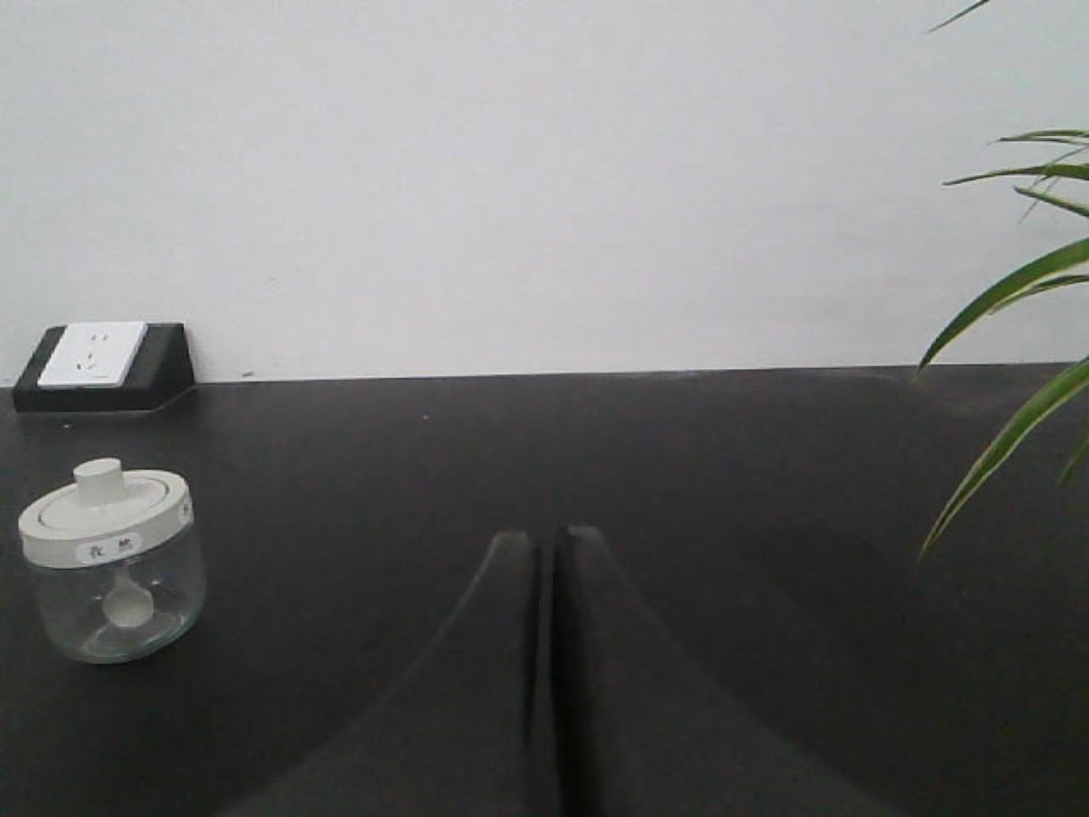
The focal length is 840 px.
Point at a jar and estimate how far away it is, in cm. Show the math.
Pixel: (111, 548)
Edge pixels: (94, 460), (133, 657)
Size in the image = √((133 - 94)² + (657 - 460)²) = 201 px
Actual size ≈ 10.5 cm
Depth = focal length · actual size / size in the image = 840 · 10.5 / 201 = 43.9 cm
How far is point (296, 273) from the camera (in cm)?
87.5
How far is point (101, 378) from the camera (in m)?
0.834
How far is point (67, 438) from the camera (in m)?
0.772
